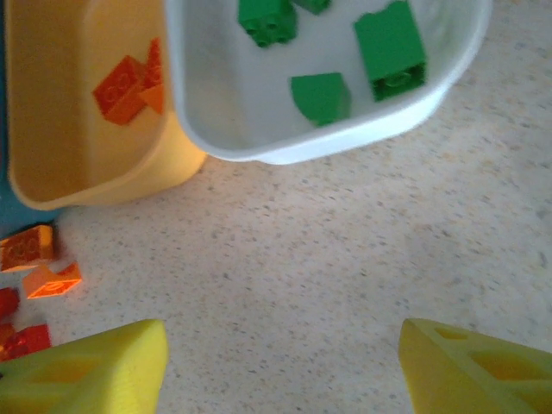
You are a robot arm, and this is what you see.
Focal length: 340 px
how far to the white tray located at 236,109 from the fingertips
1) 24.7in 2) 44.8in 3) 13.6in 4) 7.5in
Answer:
4
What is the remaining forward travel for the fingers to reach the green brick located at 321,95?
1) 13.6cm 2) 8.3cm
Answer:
1
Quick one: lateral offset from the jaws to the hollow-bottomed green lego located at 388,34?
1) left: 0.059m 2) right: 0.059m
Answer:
2
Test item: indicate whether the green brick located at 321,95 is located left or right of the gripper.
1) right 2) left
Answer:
1
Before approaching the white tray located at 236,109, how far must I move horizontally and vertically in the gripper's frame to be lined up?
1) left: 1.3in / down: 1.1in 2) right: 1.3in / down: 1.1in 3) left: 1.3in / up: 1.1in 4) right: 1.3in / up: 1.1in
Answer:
3
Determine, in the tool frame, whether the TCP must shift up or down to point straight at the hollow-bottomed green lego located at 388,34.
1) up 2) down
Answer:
1
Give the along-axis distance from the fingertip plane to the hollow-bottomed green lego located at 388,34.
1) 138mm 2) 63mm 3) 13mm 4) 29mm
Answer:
1
